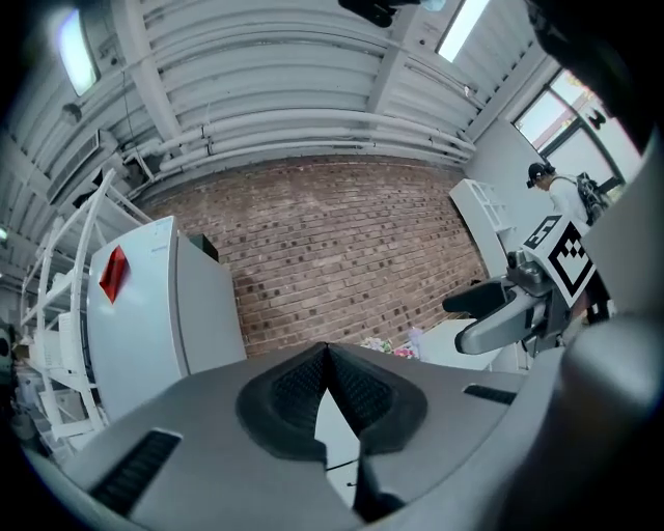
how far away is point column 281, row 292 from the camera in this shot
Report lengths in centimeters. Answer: 95.8cm
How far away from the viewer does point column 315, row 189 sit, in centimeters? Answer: 124.2cm
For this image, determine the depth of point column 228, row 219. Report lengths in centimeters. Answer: 103.9cm
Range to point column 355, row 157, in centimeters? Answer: 147.9cm
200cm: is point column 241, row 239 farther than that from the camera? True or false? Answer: False
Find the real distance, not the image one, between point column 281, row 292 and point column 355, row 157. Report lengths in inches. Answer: 61.2in
